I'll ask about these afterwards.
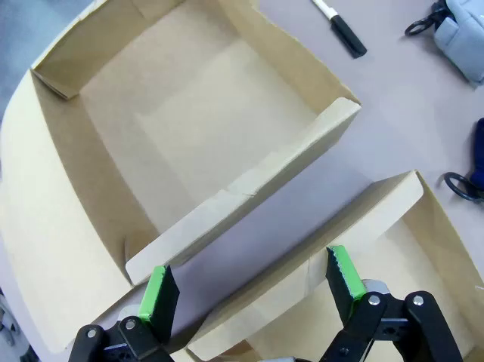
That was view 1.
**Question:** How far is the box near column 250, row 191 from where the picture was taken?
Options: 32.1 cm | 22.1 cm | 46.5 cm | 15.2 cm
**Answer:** 15.2 cm

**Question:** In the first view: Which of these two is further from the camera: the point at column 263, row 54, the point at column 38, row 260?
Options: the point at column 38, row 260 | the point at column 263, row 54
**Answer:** the point at column 263, row 54

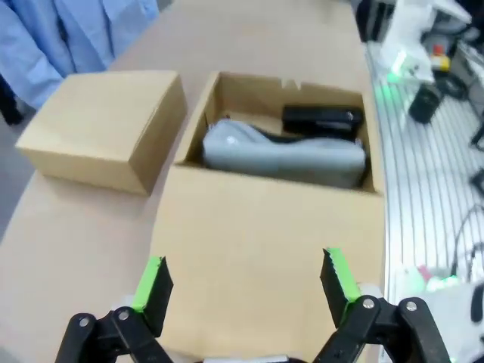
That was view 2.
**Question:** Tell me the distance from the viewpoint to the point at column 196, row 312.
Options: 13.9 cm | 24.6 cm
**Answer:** 24.6 cm

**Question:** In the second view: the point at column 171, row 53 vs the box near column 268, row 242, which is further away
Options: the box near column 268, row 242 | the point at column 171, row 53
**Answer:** the point at column 171, row 53

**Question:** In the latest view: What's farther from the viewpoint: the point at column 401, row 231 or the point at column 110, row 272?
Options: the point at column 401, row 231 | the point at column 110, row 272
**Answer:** the point at column 401, row 231

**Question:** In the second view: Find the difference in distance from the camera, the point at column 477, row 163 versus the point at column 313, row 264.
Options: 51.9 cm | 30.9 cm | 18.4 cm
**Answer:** 30.9 cm

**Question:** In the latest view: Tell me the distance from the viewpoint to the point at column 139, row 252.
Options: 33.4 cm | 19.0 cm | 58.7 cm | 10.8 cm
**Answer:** 33.4 cm

